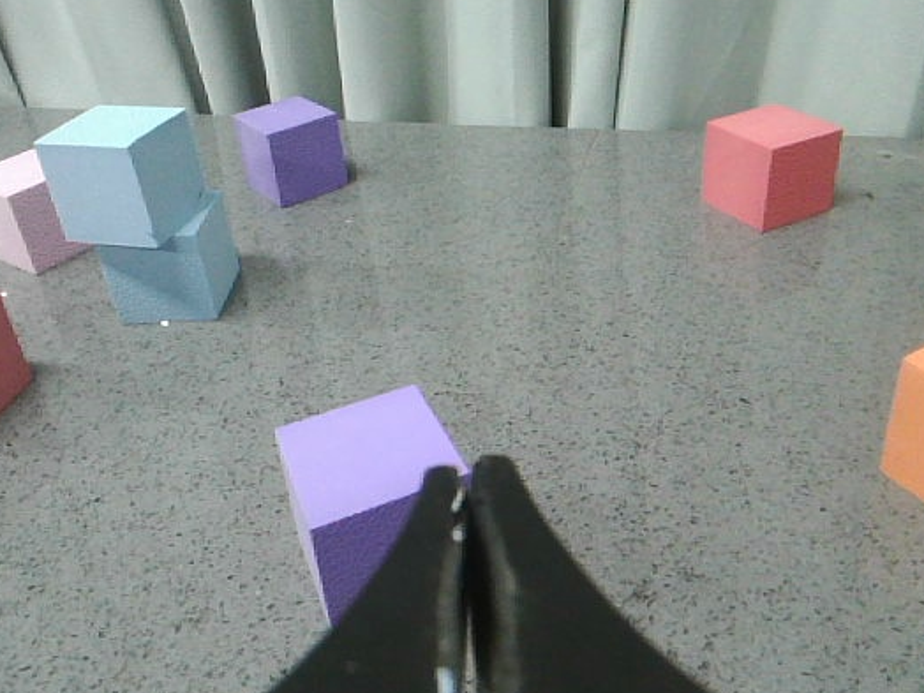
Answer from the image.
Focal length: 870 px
Judging by the image, how wide do you think the purple cube @ [293, 150] is?
=> About 75 mm.
how far away is the purple cube @ [293, 150] from the camera in this shot
=> About 648 mm.
